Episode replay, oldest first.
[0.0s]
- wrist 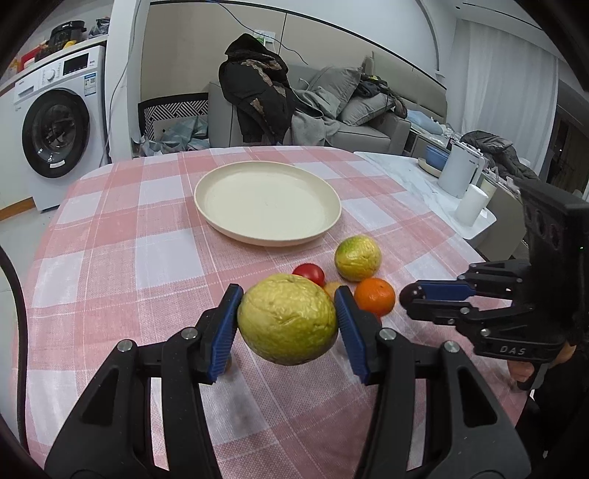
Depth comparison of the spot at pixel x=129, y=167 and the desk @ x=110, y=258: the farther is the spot at pixel x=129, y=167.
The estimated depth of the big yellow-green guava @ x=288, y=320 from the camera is 98 millimeters.
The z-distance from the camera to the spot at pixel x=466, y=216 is 579 millimeters.
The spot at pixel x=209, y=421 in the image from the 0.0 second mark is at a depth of 110 millimeters.
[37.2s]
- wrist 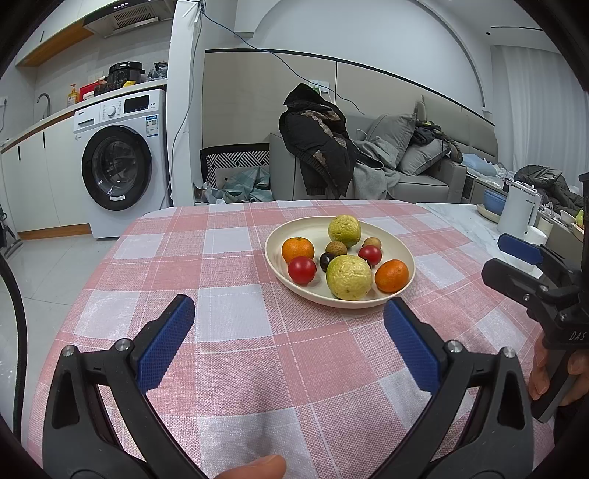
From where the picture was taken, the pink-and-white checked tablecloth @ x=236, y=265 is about 285 millimeters away.
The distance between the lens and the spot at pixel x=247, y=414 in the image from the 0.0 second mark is 120 millimeters.
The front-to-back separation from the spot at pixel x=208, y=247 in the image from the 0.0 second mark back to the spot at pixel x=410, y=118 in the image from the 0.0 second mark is 1325 millimeters.
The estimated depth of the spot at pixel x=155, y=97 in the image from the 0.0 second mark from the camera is 1113 millimeters.
